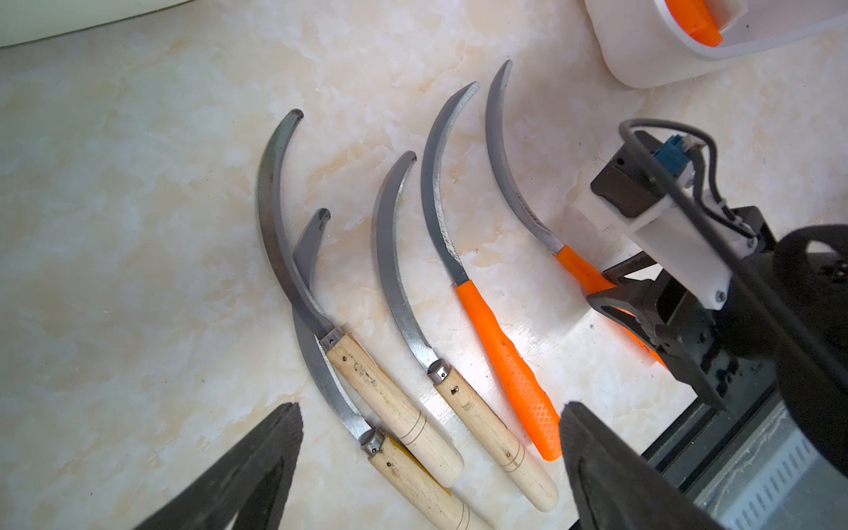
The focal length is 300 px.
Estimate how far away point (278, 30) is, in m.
0.228
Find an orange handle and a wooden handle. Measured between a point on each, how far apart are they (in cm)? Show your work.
Orange handle: pixel (528, 398), depth ≈ 23.1 cm
Wooden handle: pixel (525, 471), depth ≈ 22.1 cm
Gap across the image ≈ 4.7 cm
Depth gap = 23.1 − 22.1 = 1.0 cm
Straight-line distance = √(gap across the image² + depth gap²) = √(4.7² + 1.0²) = 4.8 cm
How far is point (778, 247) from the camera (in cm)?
15.3
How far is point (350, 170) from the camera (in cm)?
23.2
